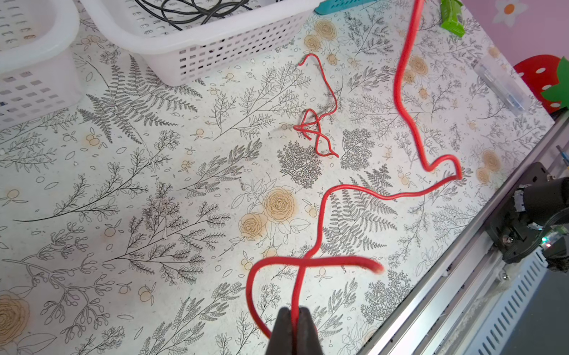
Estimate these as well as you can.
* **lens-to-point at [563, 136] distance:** 45.4 centimeters
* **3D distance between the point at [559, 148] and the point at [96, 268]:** 73.7 centimeters
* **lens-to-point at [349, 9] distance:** 41.1 centimeters
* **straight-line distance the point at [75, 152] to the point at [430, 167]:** 44.7 centimeters
